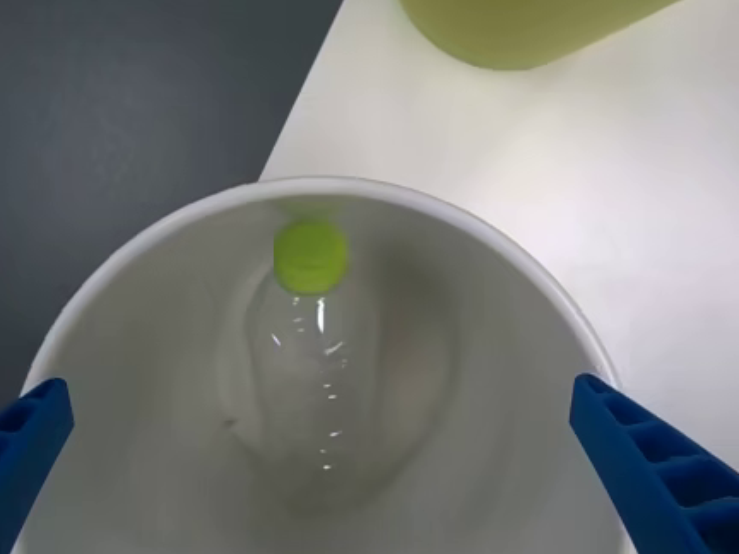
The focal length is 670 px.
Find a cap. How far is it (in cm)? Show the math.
Position in the image: (312, 253)
Edges: (274, 256), (348, 256)
Size in pixels = 348 - 274 = 74 px
Actual size ~ 3.1 cm
Depth = focal length * actual size / size in pixels = 670 * 3.1 / 74 = 28.1 cm
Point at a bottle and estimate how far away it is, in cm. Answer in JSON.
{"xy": [317, 373], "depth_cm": 38.9}
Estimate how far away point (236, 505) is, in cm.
35.0
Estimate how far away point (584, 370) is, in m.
0.223
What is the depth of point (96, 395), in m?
0.254
